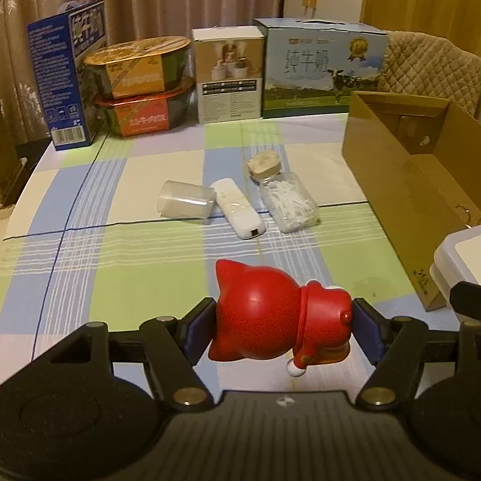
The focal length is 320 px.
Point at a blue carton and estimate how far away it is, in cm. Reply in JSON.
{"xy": [61, 40], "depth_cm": 38.6}
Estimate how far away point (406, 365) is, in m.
0.071
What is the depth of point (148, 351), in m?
0.077
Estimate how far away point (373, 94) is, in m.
0.489
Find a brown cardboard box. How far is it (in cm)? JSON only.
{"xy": [449, 182], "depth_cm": 54.3}
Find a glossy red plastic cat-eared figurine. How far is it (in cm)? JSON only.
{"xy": [267, 315], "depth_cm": 12.8}
